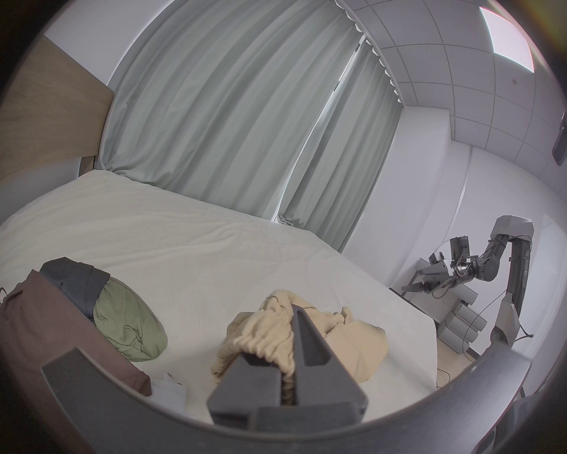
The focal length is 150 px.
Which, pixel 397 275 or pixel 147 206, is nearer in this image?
pixel 147 206

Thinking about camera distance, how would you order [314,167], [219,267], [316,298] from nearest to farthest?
[219,267] < [316,298] < [314,167]

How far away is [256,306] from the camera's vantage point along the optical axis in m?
0.357

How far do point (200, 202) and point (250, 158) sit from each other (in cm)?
47.8

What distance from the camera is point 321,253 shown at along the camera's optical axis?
1.095 meters

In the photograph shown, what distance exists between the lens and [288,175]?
1311 mm

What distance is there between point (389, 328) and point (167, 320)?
71.8 centimetres

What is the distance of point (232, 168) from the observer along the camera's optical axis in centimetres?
103.8

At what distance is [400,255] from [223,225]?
2089 millimetres

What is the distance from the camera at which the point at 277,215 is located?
1.435 metres

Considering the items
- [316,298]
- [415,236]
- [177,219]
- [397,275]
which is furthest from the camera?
[397,275]

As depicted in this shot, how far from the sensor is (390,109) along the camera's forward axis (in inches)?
61.48

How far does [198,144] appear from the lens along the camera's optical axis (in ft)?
2.854

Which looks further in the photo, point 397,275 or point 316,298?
point 397,275

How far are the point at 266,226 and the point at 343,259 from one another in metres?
0.697

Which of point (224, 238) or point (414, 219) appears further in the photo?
point (414, 219)

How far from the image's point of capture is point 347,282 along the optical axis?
2.536 feet

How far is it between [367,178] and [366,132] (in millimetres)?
597

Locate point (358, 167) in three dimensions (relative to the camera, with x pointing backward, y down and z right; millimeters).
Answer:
(-1669, -719, 904)

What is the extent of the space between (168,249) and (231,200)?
825 millimetres

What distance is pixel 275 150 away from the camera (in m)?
1.138

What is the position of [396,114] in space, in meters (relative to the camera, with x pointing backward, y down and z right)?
(-1.669, -1.727, 1.731)

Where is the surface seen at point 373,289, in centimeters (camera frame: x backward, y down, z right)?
(-82.4, 38.5, 56.0)
